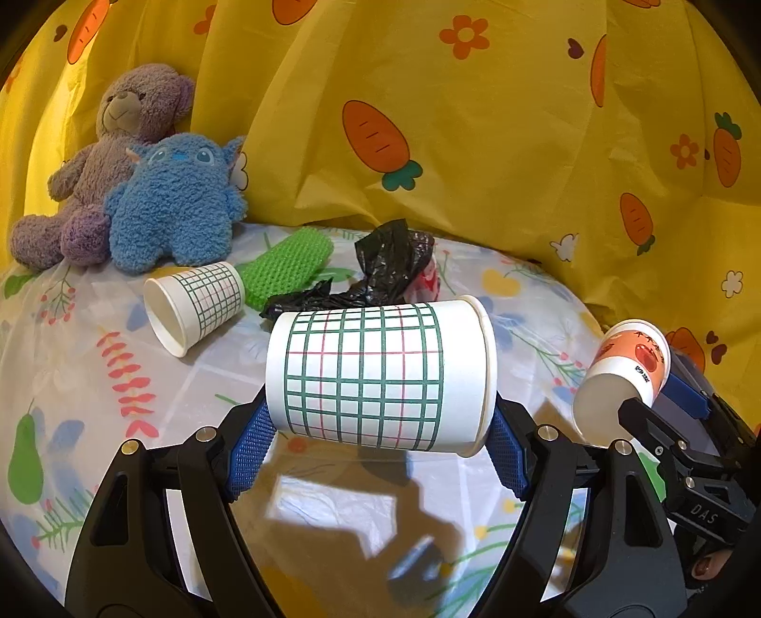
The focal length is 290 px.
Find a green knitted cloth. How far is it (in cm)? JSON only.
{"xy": [284, 269], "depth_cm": 28.1}
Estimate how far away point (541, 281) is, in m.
0.429
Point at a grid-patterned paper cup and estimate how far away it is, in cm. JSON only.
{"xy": [400, 376], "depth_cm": 8.8}
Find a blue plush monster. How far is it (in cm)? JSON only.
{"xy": [178, 207], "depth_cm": 26.2}
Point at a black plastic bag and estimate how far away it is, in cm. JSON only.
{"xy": [392, 254], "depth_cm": 24.8}
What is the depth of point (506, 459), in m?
0.074
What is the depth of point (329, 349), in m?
0.095
